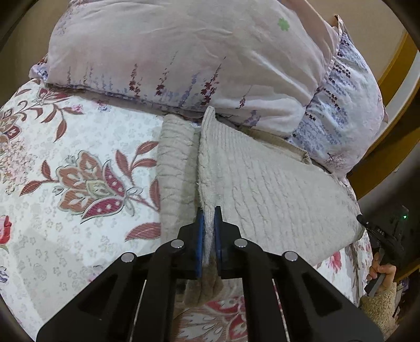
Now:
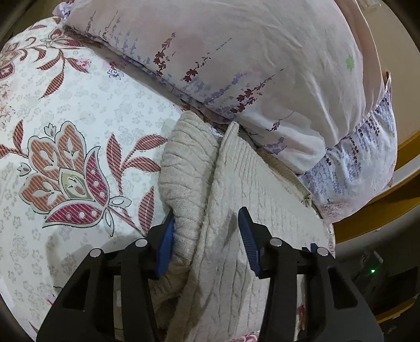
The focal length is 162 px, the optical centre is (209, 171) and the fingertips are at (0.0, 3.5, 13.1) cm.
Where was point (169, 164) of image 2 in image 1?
[161, 153]
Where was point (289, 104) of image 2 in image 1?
[246, 81]
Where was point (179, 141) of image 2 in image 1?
[165, 137]
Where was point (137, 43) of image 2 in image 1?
[112, 80]
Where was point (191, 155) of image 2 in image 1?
[177, 144]
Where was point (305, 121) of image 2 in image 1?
[267, 89]
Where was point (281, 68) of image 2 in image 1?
[224, 56]
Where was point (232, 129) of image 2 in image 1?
[208, 113]
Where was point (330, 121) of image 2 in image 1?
[292, 81]
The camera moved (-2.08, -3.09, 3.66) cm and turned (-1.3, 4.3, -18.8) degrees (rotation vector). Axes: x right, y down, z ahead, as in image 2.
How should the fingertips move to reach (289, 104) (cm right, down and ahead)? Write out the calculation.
In image 1: (246, 81)
Lens distortion: too large to triangulate
Depth ≈ 16.4 cm
Right of the camera ≈ 9.5 cm
Down from the camera ≈ -7.8 cm
From the fingertips = (right, down, depth) - fingertips = (9.5, -7.8, 16.4) - (0.0, 3.5, 13.1) = (9.5, -11.3, 3.3) cm
Between the fingers? no
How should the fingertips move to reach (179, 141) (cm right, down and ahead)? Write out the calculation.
In image 1: (165, 137)
Lens distortion: small
Corrected for the turn = (165, 137) rotated by (1.3, -4.3, 18.8) degrees = (166, 118)
Parallax in y = 118 - 141 = -23 px
Pixels from centre = 118 - 171 = -53 px
Depth = (focal length * move down - pixels from centre * move ahead) / parallax = (162 * (-3.09) - (-53) * 3.66) / (-23) = (-500.58 - (-193.98)) / (-23) = -306.6 / (-23) = 13.3 cm
Right of the camera = (x - centre x) * depth / focal length = (179 - 209) * 13.3 / 162 = -2.5 cm
Down from the camera = (y - centre y) * depth / focal length = (141 - 171) * 13.3 / 162 = -2.5 cm
From the fingertips = (right, down, depth) - fingertips = (-2.5, -2.5, 13.3) - (0.0, 3.5, 13.1) = (-2.5, -6.0, 0.2) cm
Between the fingers? no
